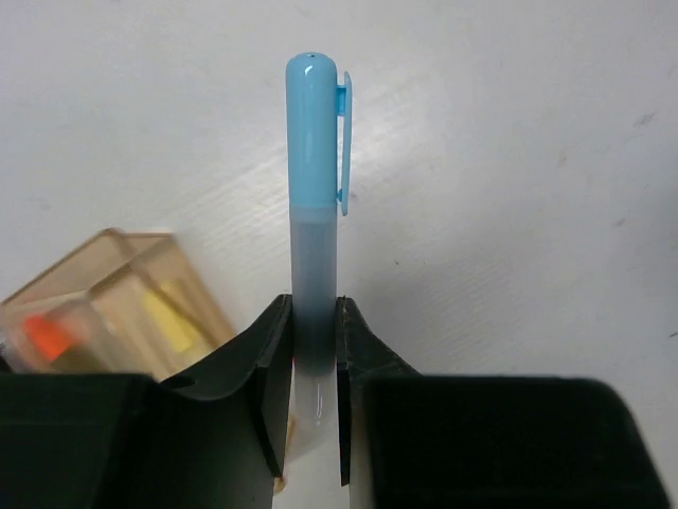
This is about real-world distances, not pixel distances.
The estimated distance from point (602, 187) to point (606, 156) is 1.9 cm.
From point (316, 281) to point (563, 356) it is 21.1 cm.
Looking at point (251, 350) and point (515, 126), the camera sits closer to point (251, 350).
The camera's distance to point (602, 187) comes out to 25.1 cm.
